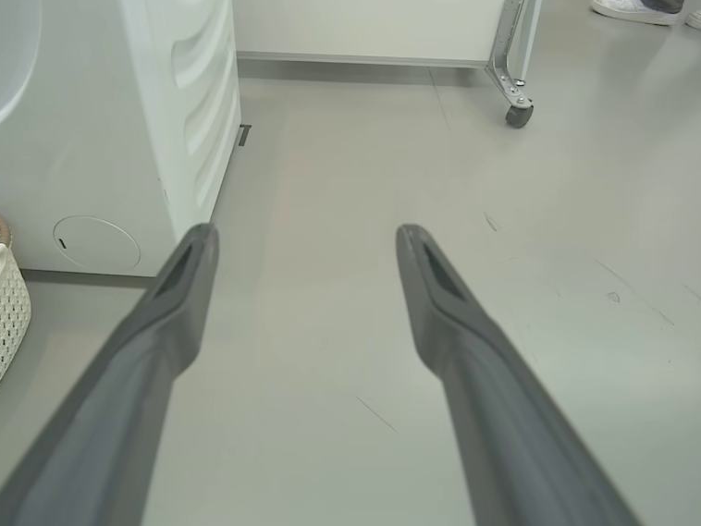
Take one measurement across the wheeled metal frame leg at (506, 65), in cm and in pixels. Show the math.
Real size ≈ 26.1 cm
Edge pixels: (501, 11), (513, 126)
Apparent size = √((513 - 501)² + (126 - 11)²) = 116 px
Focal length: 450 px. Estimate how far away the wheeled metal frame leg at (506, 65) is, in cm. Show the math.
Depth = focal length × real size / apparent size = 450 × 26.1 / 116 = 101.2 cm
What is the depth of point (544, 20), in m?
1.530
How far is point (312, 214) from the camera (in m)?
0.777
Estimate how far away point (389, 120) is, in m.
1.019
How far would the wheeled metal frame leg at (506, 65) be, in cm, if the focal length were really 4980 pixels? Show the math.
Depth = focal length × real size / apparent size = 4980 × 26.1 / 116 = 1120.5 cm
